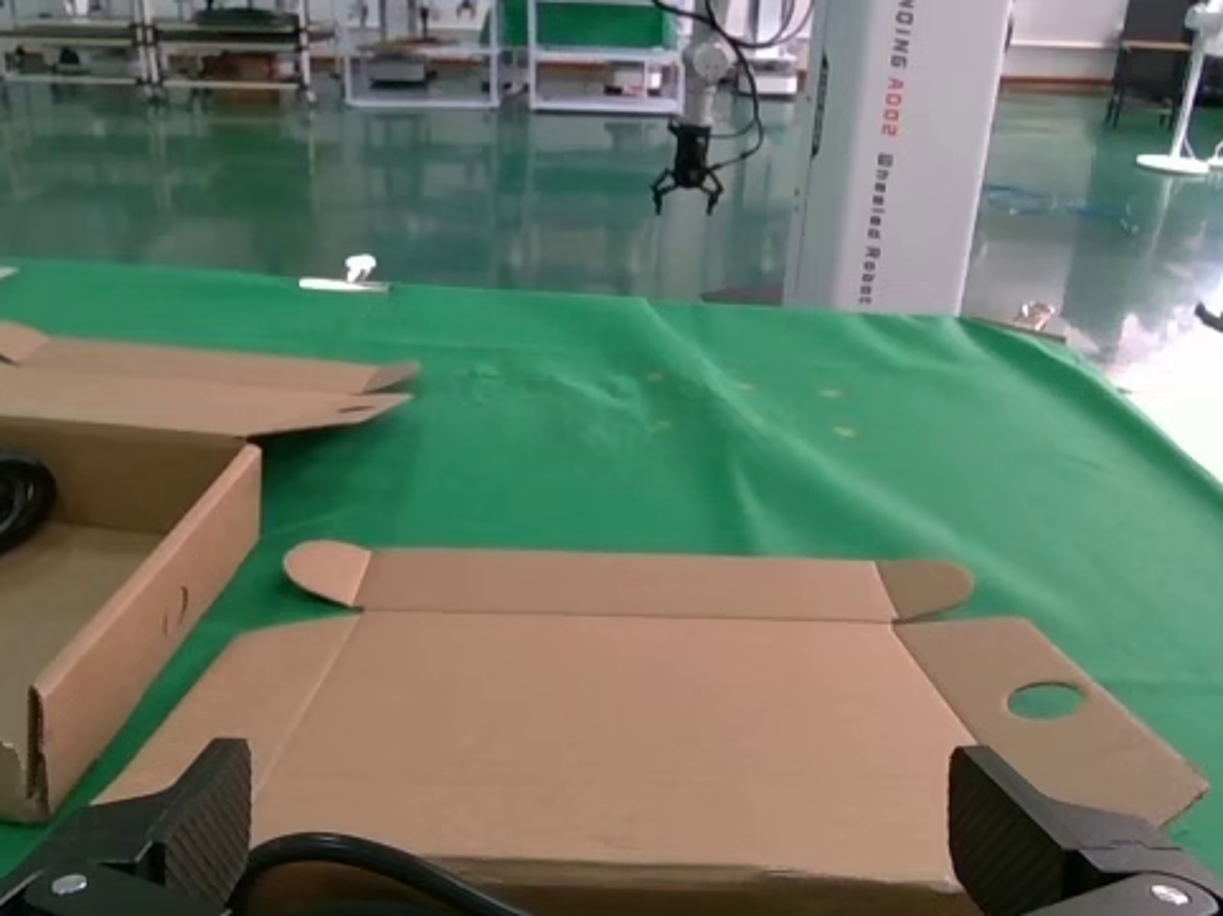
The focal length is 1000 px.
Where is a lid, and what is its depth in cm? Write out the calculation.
Position in the image: (640, 724)
Edges: (198, 680), (1158, 737)
Size in the image = √((1158 − 198)² + (737 − 680)²) = 962 px
Actual size ≈ 34.3 cm
Depth = focal length × actual size ÷ size in the image = 1000 × 34.3 ÷ 962 = 35.7 cm
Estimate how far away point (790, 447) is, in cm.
56.2
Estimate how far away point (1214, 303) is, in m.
2.81
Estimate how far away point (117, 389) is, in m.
0.56
